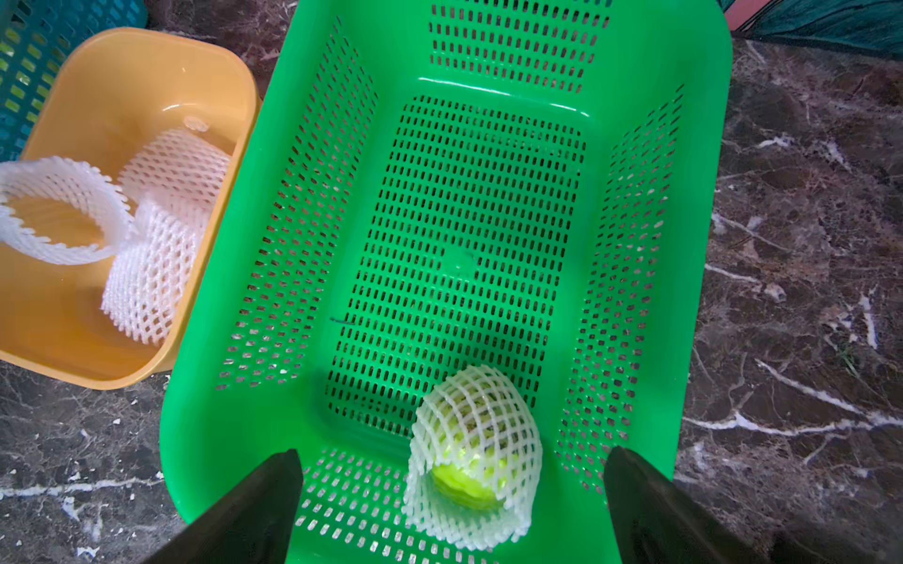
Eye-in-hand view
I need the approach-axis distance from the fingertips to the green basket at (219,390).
8.0cm
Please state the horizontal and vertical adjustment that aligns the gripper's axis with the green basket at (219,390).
left: 13.7cm, down: 4.6cm
